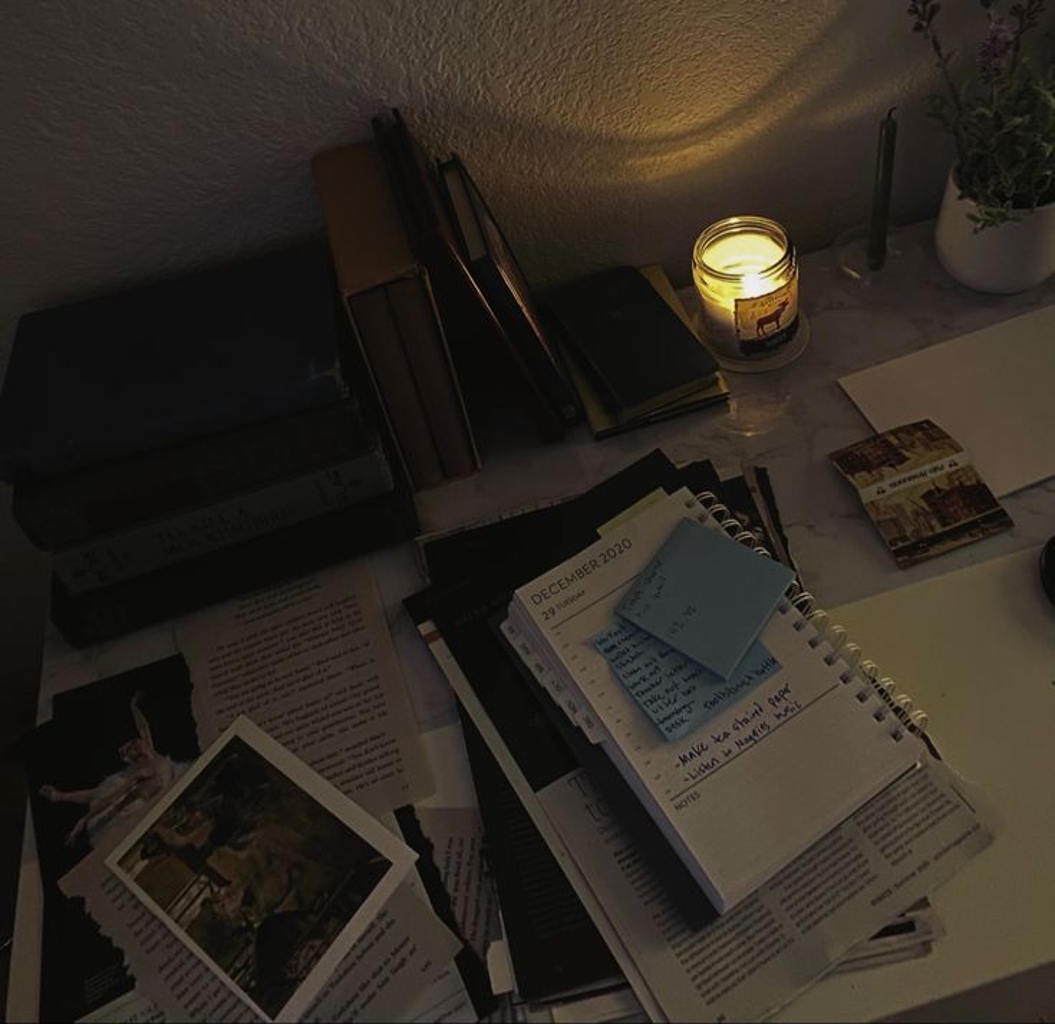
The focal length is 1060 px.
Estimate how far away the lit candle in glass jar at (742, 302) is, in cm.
97.3
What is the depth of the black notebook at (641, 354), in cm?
96.5
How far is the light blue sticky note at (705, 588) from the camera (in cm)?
78.7
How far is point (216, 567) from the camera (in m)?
0.887
